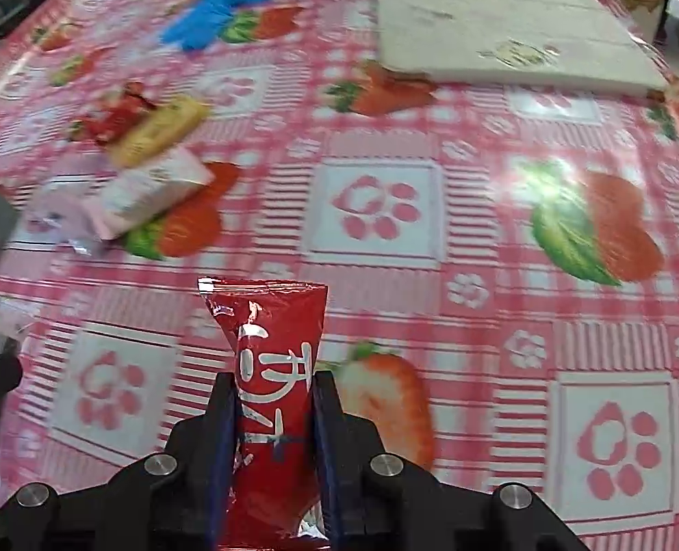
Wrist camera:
depth from camera for the surface at (142, 385)
In millimetres, please. Leave out the unit.
=> 191
The surface at (163, 30) and the surface at (150, 210): which of them is farther from the lens?
=> surface at (163, 30)
Judging by depth only, is the surface at (326, 269) nearer to the viewer than the surface at (484, 437)?
=> no
Say the depth of the surface at (584, 437). In millimetres, please. Leave out the unit.
=> 153
Depth estimate for the surface at (105, 459), please. In millimetres, please. Leave out the unit.
=> 172
